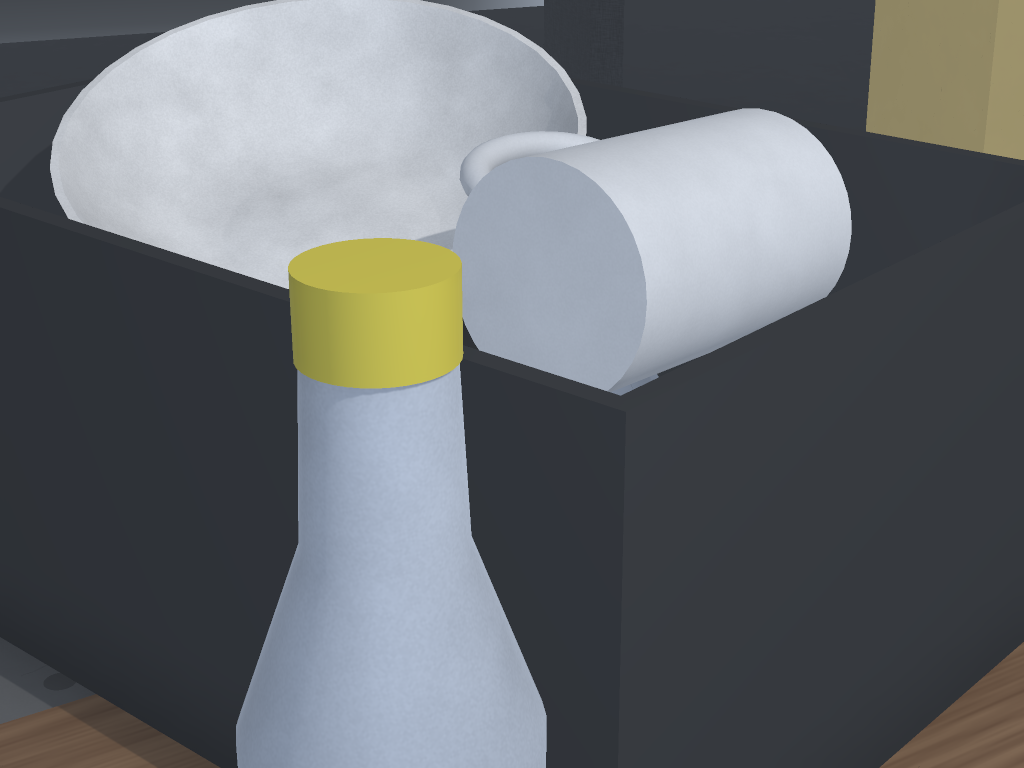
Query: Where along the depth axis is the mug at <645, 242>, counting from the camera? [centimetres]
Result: 47.8 cm
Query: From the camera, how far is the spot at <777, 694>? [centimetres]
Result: 48.5 cm
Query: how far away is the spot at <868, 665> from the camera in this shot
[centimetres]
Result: 52.7 cm
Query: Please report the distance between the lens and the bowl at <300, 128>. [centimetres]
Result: 67.9 cm
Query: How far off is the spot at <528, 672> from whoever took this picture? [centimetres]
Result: 33.2 cm
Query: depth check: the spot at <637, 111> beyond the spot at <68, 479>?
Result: yes
